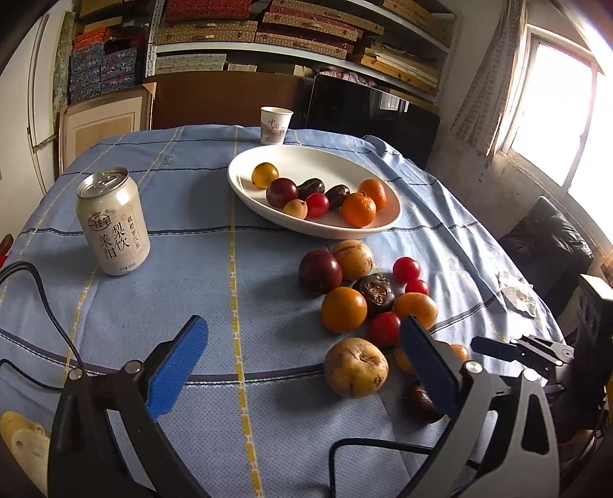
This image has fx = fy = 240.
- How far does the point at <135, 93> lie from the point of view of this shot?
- Roughly 76.4 cm
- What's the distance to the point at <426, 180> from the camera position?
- Roughly 53.1 cm
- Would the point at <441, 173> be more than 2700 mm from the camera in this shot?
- No
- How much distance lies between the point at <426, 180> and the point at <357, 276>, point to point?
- Roughly 45.7 cm
